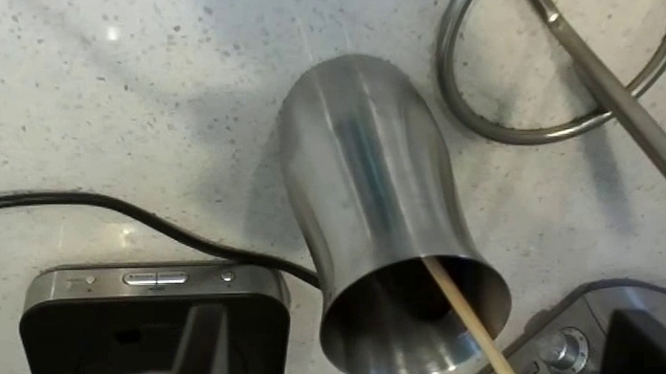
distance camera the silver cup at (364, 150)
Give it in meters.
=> Around 0.323 m.
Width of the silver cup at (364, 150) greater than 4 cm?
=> Yes
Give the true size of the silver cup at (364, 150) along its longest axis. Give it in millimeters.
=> It measures roughly 171 mm.
